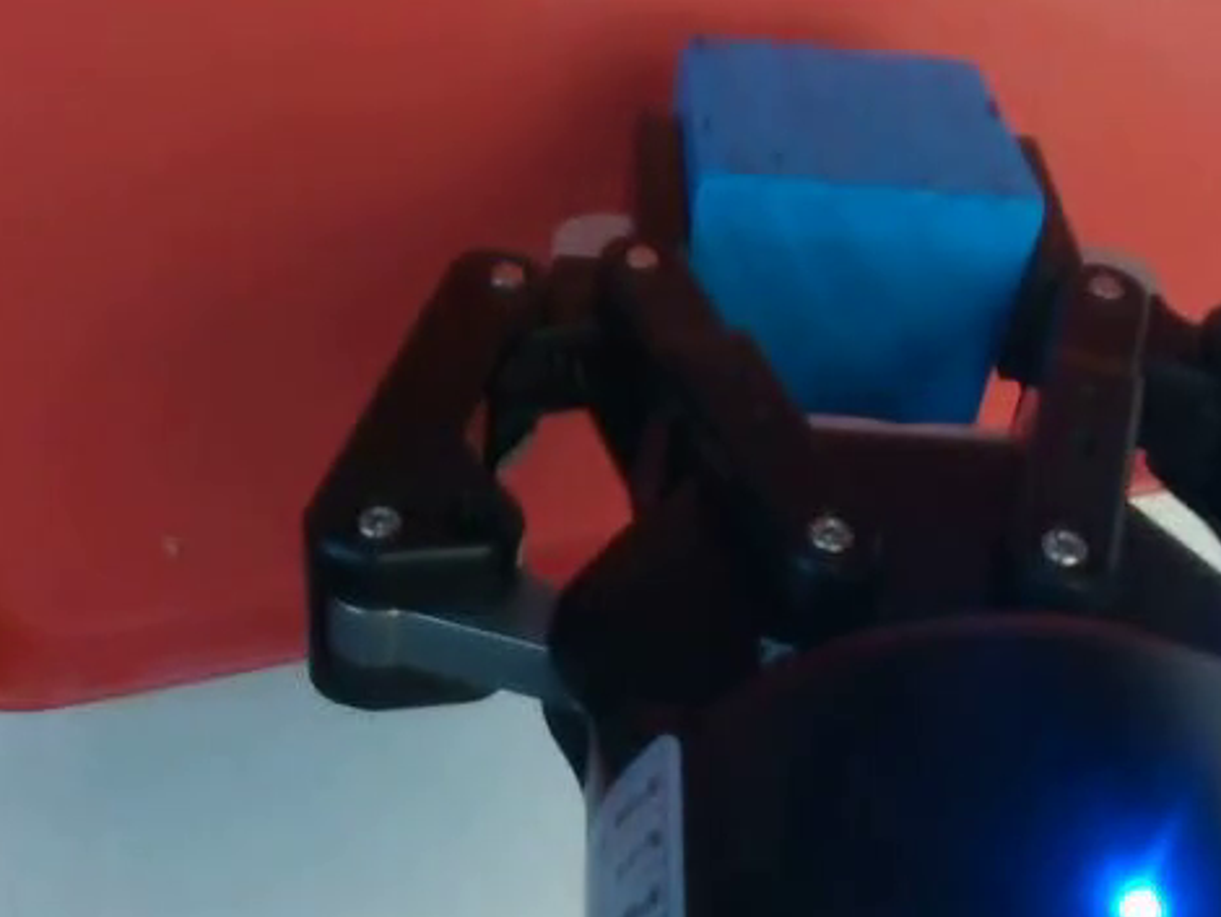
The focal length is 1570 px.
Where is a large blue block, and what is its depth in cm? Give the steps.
Position in the image: (868, 201)
Edge pixels: (691, 218), (1030, 250)
Size in the image = √((1030 − 691)² + (250 − 218)²) = 341 px
Real size ≈ 4.2 cm
Depth = focal length × real size ÷ size in the image = 1570 × 4.2 ÷ 341 = 19.3 cm
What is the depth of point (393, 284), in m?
0.305
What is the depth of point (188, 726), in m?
0.367
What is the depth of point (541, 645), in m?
0.150
